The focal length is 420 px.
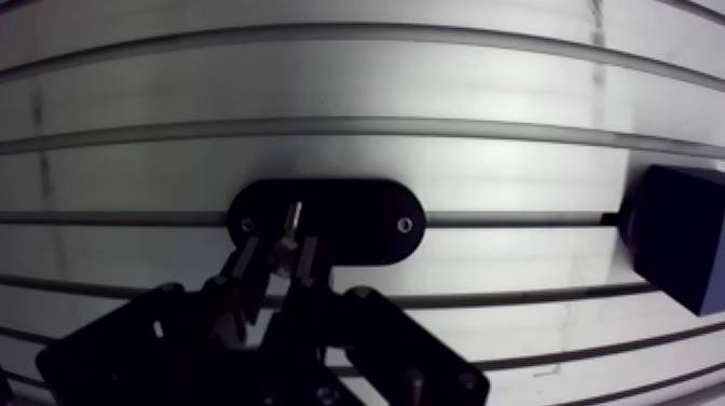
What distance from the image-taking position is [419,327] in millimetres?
115

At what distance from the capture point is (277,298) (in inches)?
9.24

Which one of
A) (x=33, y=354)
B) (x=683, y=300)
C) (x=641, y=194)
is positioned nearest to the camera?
(x=683, y=300)

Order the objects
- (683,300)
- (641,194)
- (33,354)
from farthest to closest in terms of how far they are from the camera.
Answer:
(33,354) → (641,194) → (683,300)

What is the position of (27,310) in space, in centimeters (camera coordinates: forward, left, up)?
(23.7, 25.6, -7.4)

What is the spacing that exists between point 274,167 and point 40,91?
168mm

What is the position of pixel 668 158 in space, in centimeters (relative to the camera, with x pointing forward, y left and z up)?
(21.4, -20.4, 3.7)

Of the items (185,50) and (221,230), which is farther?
(221,230)

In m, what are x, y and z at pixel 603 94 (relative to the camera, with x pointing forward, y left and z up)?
(0.204, -0.144, 0.070)

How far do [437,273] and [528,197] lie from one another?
0.068 m

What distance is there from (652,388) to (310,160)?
336 millimetres

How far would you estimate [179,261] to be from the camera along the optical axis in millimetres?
228

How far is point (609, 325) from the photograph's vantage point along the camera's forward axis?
0.245 metres

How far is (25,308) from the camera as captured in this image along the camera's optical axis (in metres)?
0.237

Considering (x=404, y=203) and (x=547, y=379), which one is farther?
(x=547, y=379)

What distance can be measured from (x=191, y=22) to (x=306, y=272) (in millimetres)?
150

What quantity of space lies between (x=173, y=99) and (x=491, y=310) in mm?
221

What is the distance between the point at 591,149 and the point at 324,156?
0.155m

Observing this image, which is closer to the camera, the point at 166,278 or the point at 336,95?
the point at 336,95

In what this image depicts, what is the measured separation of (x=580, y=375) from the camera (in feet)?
0.838

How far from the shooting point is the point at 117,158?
0.691ft

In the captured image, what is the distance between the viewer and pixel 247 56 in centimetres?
19.8

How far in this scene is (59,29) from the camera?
188mm
